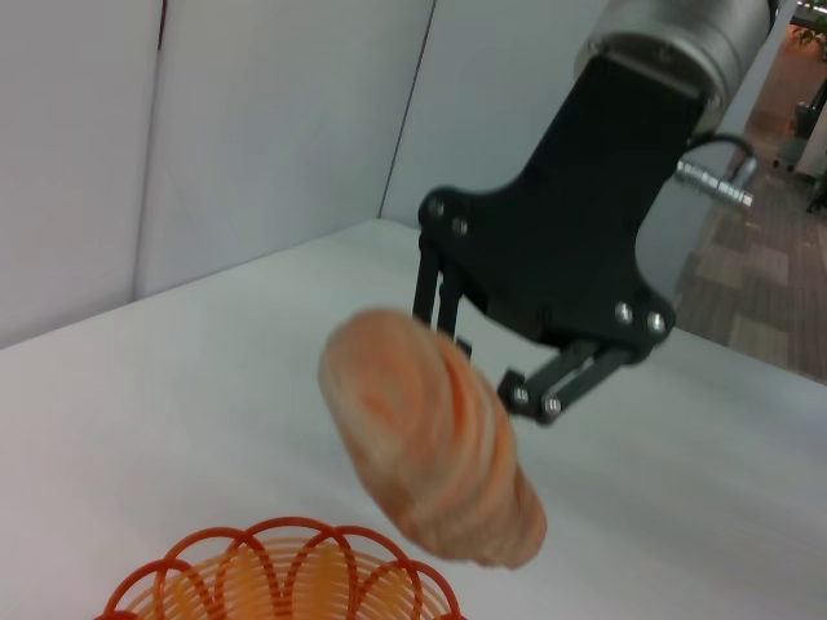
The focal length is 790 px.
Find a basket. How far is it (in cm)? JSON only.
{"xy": [268, 575], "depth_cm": 30.9}
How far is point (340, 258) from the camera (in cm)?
73.7
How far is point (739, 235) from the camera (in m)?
3.724
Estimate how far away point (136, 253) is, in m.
0.543
